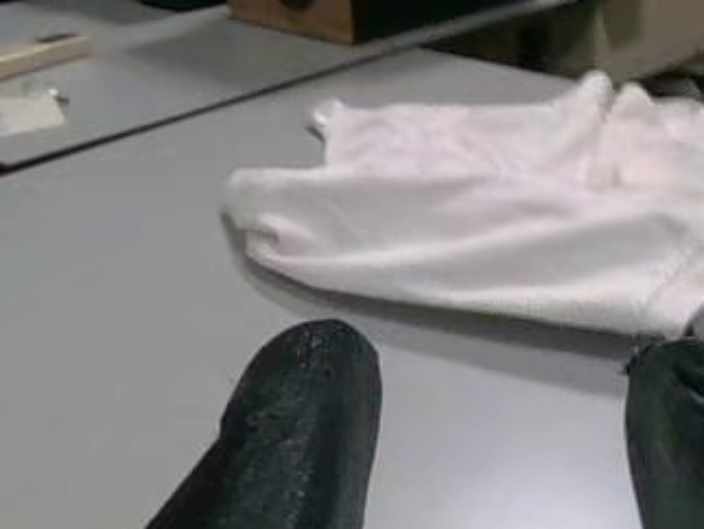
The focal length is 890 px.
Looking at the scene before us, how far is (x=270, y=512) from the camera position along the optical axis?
0.07 meters

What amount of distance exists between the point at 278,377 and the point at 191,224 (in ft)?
1.38

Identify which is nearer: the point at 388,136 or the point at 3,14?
the point at 388,136

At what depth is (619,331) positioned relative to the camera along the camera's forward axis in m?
0.35

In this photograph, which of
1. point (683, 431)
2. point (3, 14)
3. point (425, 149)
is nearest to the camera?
point (683, 431)

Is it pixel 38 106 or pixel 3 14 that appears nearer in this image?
pixel 38 106

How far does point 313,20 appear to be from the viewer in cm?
84.0

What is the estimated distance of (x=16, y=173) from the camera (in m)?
0.59

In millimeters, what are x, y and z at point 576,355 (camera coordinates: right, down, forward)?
(90, 37, 350)

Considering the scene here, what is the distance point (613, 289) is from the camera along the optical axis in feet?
1.18

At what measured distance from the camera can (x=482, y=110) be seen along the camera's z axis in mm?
621

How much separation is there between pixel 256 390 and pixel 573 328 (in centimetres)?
30.3

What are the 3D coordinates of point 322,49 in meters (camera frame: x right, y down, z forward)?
(-0.027, -0.189, 0.793)

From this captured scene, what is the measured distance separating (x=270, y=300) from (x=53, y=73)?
1.512 feet

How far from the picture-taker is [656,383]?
0.284 ft

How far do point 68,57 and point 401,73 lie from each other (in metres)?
0.30

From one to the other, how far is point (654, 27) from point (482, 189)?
72.8 centimetres

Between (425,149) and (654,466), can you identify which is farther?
(425,149)

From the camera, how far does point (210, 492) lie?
6.8cm

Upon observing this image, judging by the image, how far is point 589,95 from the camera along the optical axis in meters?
0.62

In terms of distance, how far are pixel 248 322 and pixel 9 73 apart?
0.49m

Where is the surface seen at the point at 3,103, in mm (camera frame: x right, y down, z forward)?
(-264, -121, 696)

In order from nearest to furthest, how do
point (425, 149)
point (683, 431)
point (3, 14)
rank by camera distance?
point (683, 431) → point (425, 149) → point (3, 14)
